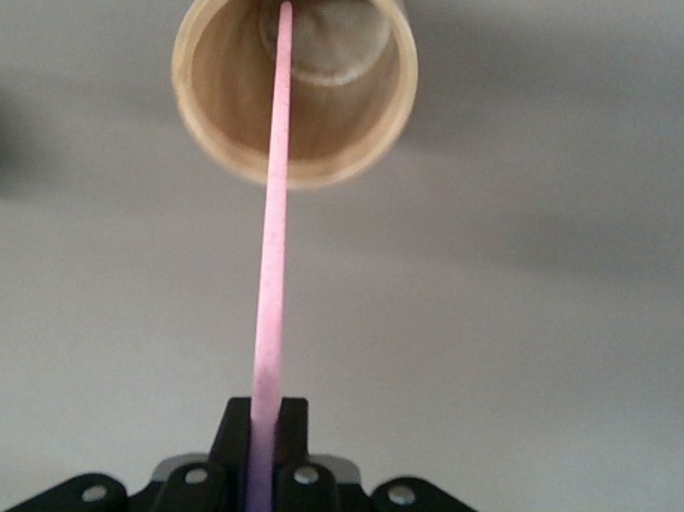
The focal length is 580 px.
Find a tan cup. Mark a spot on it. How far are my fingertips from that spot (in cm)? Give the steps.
Where the fingertips would meet: at (269, 433), depth: about 16.4 cm
Tan cup: at (355, 49), depth: about 30.3 cm
Ahead = object depth - fingertip depth = 30.3 - 16.4 = 13.9 cm
Right of the fingertips: about 3.6 cm
Down from the fingertips: about -15.2 cm
Distance = sqrt(ahead^2 + right^2 + down^2) = sqrt(13.9^2 + 3.6^2 + (-15.2)^2) = 20.9 cm
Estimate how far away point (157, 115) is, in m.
0.343
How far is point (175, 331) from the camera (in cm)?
42.2
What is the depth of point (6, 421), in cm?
49.2
